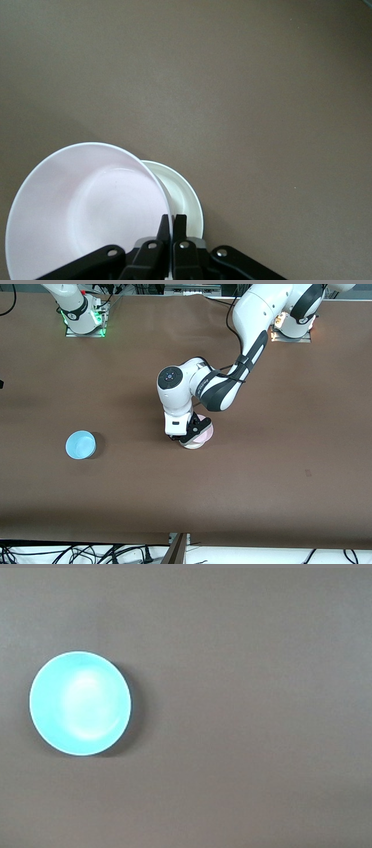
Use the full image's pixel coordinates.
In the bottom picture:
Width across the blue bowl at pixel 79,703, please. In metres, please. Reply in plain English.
The blue bowl at pixel 79,703 has a width of 0.122 metres.
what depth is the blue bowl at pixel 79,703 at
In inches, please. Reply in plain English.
The blue bowl at pixel 79,703 lies at roughly 21.5 inches from the camera.
